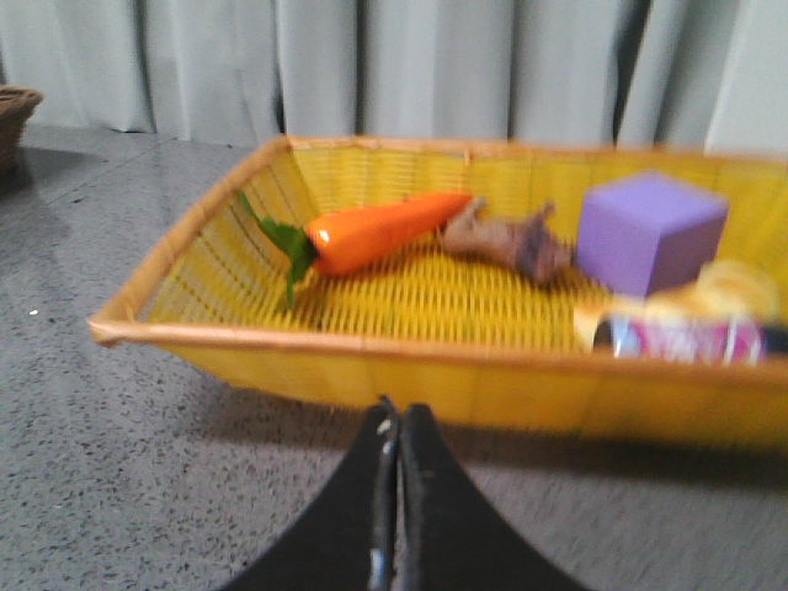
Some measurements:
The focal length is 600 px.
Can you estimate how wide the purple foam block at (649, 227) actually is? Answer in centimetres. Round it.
Maybe 8 centimetres.
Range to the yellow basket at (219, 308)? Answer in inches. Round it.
About 12 inches.
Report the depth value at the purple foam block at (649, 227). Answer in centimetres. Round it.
Estimated at 34 centimetres.
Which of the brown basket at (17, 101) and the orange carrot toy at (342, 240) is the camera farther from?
It's the brown basket.
